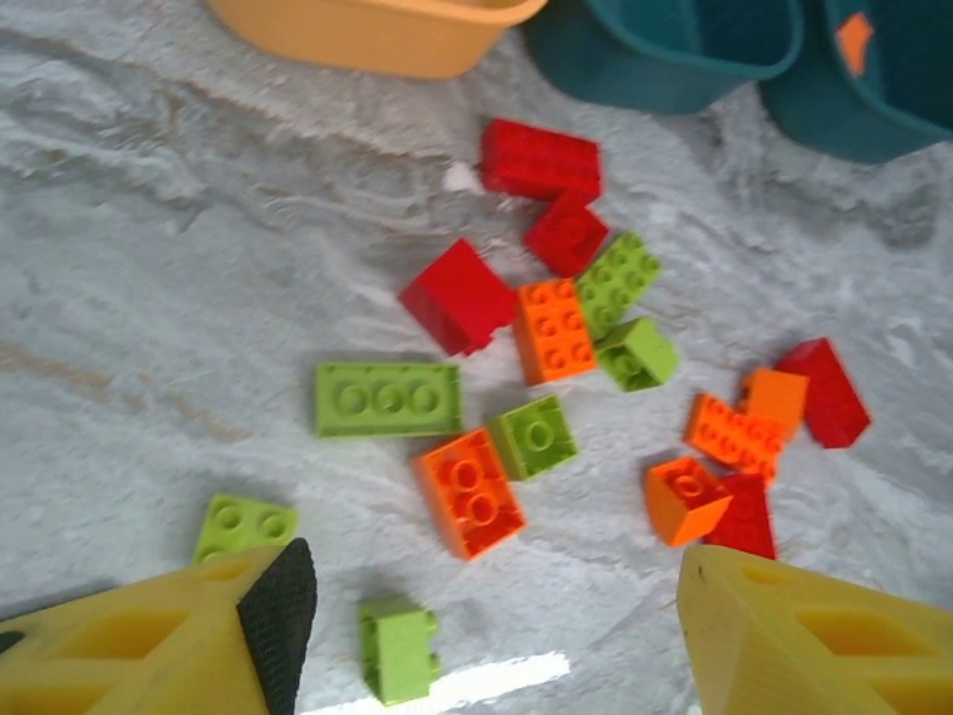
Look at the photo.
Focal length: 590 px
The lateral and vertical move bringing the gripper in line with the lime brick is 3.4 cm to the left and 11.7 cm down.
